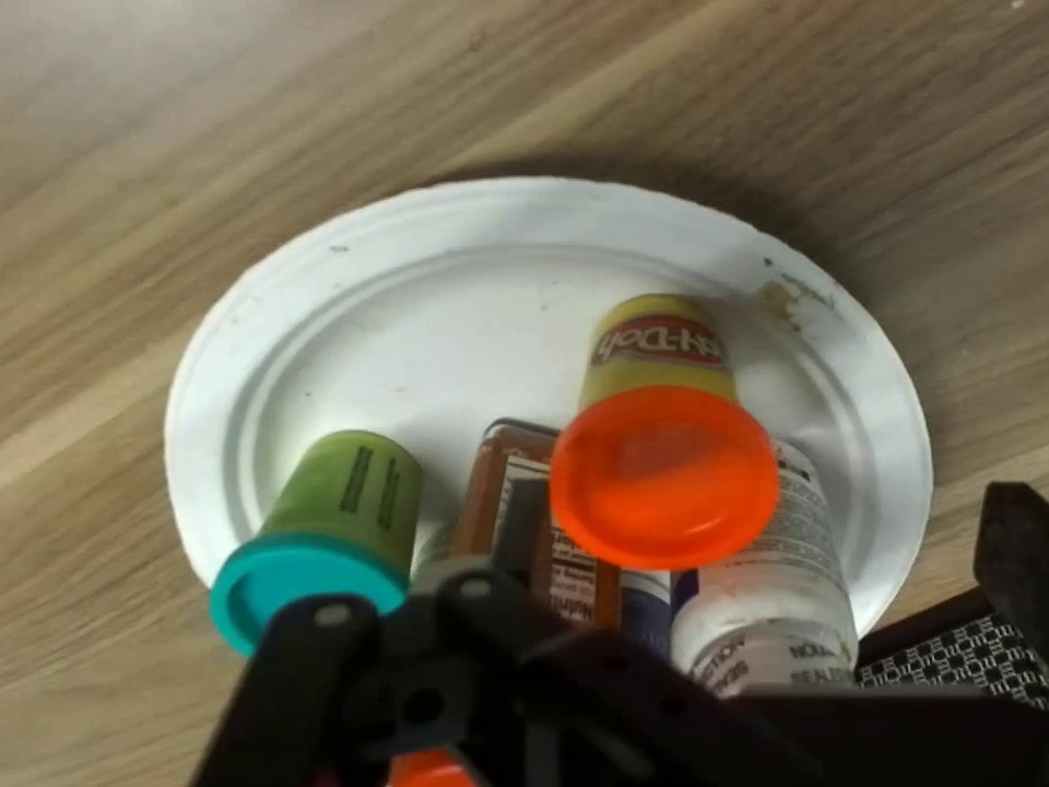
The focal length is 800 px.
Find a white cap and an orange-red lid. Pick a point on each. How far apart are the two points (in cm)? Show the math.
White cap: at (780, 652), depth ≈ 17.7 cm
Orange-red lid: at (663, 466), depth ≈ 17.5 cm
Offset in the image plane ≈ 4.9 cm
Depth offset = 17.7 − 17.5 = 0.2 cm
Distance = √(offset in the image plane² + depth offset²) = √(4.9² + 0.2²) = 4.9 cm
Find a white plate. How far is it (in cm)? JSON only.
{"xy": [401, 329], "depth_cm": 21.7}
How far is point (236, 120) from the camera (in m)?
0.188
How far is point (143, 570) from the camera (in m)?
0.278
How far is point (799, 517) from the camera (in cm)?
20.9
